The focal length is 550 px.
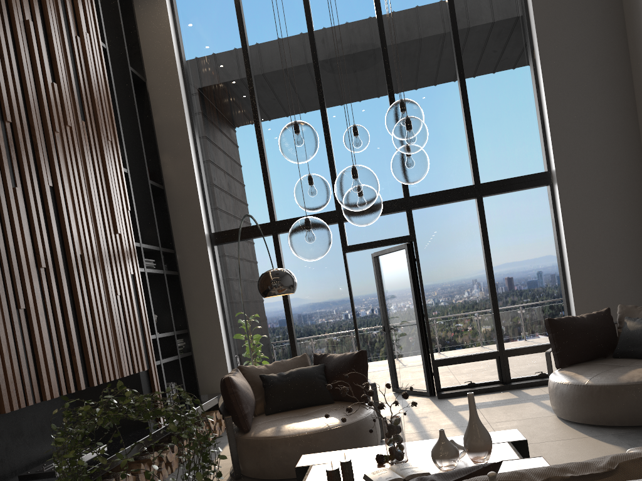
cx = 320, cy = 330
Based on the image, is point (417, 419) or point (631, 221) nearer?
point (417, 419)

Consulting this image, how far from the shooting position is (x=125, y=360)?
5.01 meters

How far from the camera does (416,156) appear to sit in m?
3.30

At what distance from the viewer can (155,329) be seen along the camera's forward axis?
6.09m

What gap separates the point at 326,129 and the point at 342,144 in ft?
0.88

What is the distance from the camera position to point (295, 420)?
4742 millimetres

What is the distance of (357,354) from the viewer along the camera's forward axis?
16.9 feet

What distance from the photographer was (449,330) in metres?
6.91

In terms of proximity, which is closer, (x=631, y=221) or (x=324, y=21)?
(x=631, y=221)

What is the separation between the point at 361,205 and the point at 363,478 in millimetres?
1504

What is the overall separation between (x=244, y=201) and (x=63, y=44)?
9.14ft

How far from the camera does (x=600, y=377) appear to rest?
4590mm

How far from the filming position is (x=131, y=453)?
4.57 m

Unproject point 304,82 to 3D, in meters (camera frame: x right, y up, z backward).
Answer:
(-0.21, 3.14, -6.95)

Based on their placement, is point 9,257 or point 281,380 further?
point 281,380

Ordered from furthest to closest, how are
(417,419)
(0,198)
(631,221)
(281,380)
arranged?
(631,221)
(417,419)
(281,380)
(0,198)

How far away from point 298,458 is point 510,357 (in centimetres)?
357

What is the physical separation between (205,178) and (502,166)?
3.76m

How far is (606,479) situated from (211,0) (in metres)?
7.55

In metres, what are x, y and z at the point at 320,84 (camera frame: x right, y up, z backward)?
(0.00, 3.05, -6.82)

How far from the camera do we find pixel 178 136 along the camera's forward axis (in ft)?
22.8

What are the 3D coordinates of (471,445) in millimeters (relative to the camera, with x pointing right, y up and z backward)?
(819, -633, -2994)

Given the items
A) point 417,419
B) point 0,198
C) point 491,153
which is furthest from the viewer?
point 491,153
